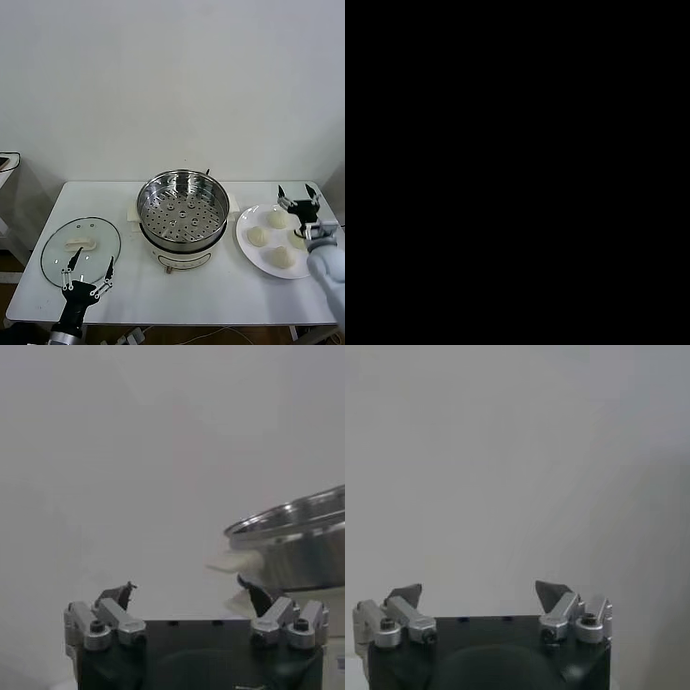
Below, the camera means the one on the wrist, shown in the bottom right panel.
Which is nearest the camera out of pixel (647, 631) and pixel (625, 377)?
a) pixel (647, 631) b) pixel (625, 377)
b
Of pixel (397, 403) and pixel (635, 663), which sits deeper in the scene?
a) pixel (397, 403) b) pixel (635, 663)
b
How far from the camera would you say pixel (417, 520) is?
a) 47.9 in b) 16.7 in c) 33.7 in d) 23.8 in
b
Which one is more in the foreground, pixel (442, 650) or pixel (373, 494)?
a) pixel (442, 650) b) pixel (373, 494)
a
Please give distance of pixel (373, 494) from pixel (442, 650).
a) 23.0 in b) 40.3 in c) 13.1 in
c
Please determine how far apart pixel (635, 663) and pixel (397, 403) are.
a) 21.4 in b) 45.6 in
a
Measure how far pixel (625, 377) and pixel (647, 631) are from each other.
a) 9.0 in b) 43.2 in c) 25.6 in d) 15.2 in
d
